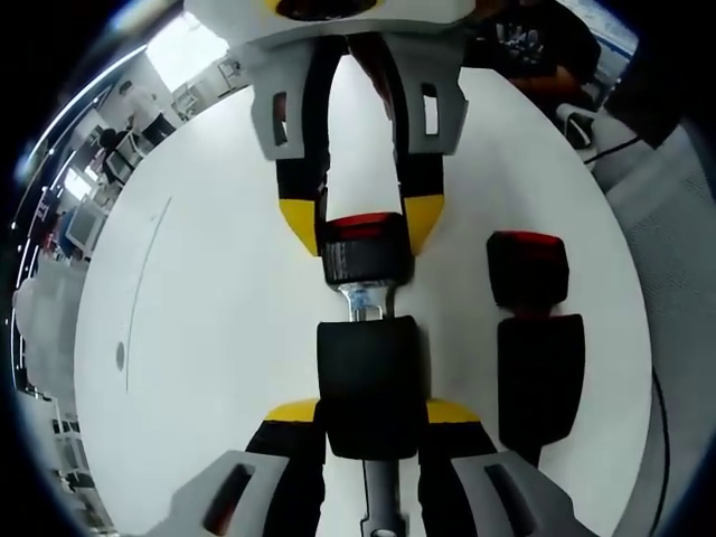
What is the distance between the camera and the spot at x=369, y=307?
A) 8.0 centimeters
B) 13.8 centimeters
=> B)
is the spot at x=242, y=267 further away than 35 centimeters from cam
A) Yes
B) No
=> B)
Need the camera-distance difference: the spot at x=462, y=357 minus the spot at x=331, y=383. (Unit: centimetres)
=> 2.1 centimeters
